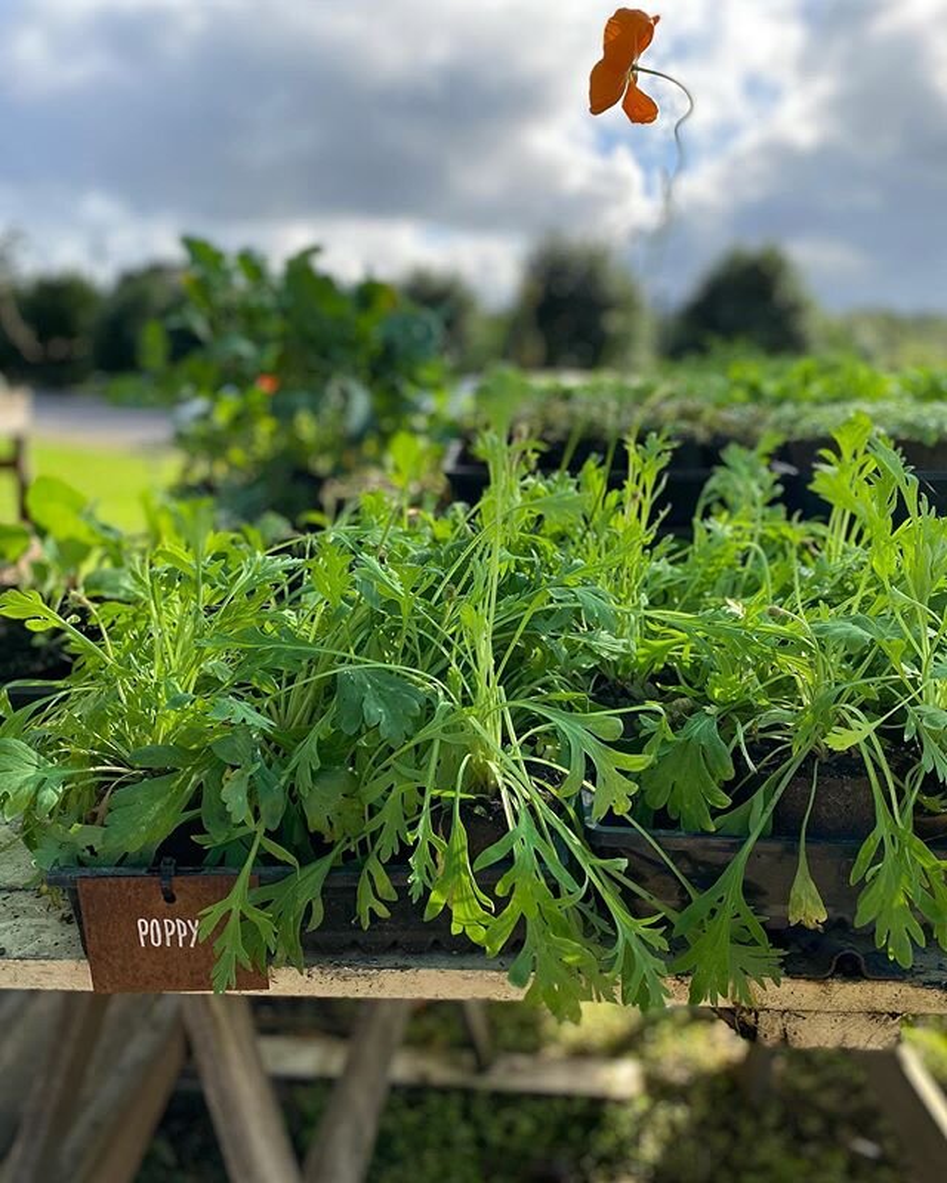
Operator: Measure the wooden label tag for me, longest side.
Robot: roughly 10.8cm
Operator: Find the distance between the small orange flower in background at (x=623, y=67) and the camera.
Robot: roughly 97.0cm
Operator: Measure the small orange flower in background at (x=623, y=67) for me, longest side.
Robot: roughly 6.5cm
